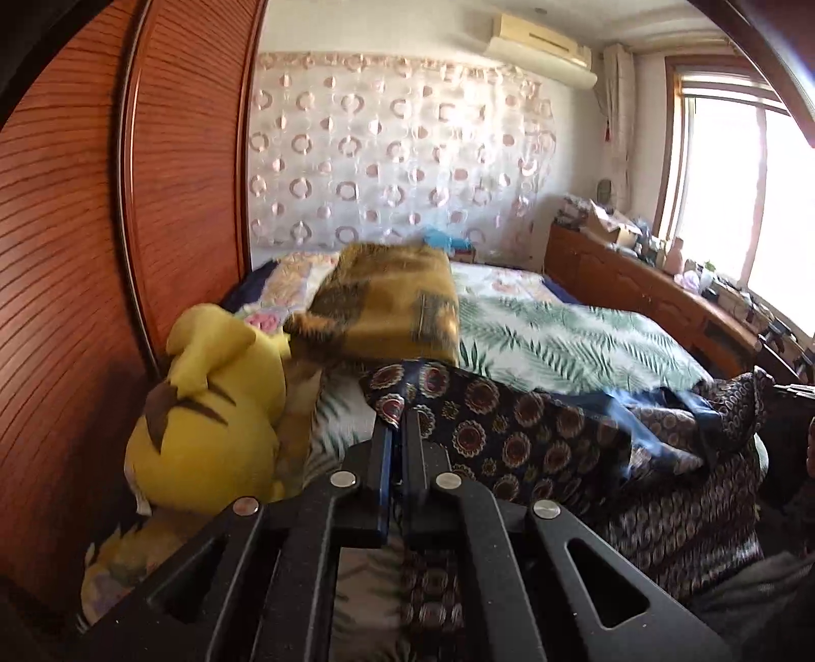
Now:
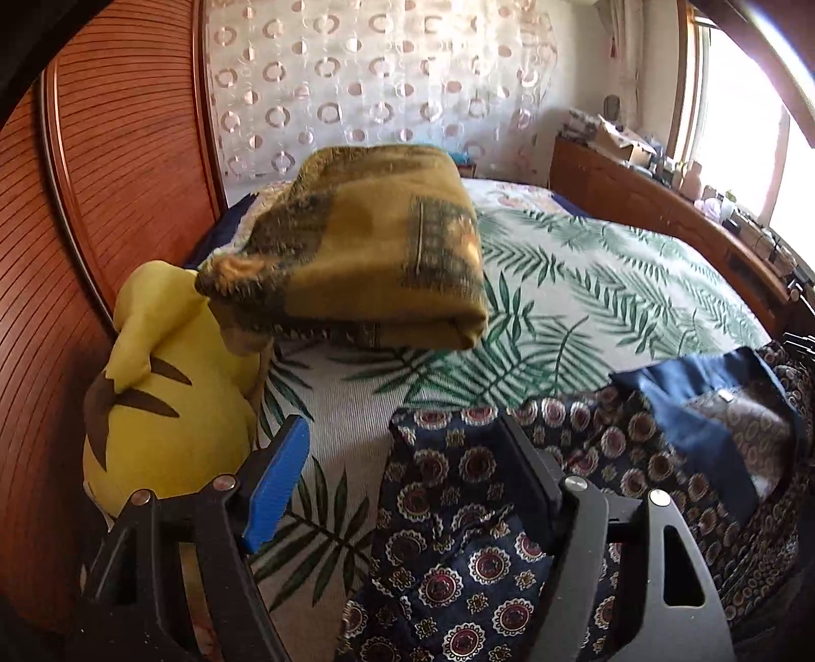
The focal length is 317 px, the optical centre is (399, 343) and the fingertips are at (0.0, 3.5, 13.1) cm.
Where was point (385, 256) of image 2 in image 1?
[401, 325]
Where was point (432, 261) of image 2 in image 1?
[427, 331]
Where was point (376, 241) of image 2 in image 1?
[395, 316]
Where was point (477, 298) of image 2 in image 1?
[451, 353]
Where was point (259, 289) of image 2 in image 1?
[327, 336]
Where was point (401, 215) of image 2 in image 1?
[411, 301]
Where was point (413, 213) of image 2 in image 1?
[418, 300]
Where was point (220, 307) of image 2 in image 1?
[298, 344]
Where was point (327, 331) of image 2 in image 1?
[364, 364]
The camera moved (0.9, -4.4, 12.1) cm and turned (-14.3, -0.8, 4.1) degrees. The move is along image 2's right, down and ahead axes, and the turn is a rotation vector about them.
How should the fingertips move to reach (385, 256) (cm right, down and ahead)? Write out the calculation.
Same point in image 1: (401, 325)
Lens distortion: small
With the camera's turn undone = (401, 325) rotated by (14.3, 0.8, -4.1) degrees = (401, 243)
Shift in x = 401 - 385 = 16 px
Pixels from centre = 401 - 399 = 2 px
Depth = (focal length * move right - pixels from centre * move ahead) / shift = (317 * 0.9 - 2 * 12.1) / 16 = (285.3 - 24.2) / 16 = 261.1 / 16 = 16.3 cm
Right of the camera = (x - centre x) * depth / focal length = (385 - 399) * 16.3 / 317 = -0.7 cm
Down from the camera = (y - centre y) * depth / focal length = (256 - 343) * 16.3 / 317 = -4.5 cm
Offset = (right, down, depth) - fingertips = (-0.7, -4.5, 16.3) - (0.0, 3.5, 13.1) = (-0.7, -8.0, 3.2) cm
Would the fingertips close on that exact spot? no
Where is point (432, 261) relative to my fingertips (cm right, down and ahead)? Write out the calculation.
Same point in image 1: (427, 331)
Lens distortion: too large to triangulate
Depth: about 16.1 cm
Right of the camera = (x - centre x) * depth / focal length = (432 - 399) * 16.1 / 317 = 1.7 cm
Down from the camera = (y - centre y) * depth / focal length = (261 - 343) * 16.1 / 317 = -4.2 cm
Offset = (right, down, depth) - fingertips = (1.7, -4.2, 16.1) - (0.0, 3.5, 13.1) = (1.7, -7.7, 3.0) cm
Would the fingertips close on that exact spot? no
